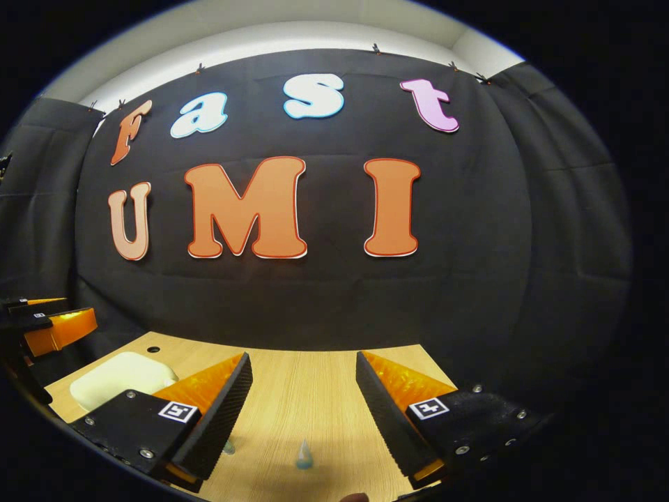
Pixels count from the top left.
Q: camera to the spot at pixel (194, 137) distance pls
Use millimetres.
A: About 525 mm
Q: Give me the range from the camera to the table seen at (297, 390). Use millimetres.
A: About 476 mm
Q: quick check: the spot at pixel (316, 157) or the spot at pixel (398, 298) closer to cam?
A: The spot at pixel (316, 157)
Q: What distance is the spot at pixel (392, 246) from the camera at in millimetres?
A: About 624 mm
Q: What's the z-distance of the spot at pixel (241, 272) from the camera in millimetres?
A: About 610 mm
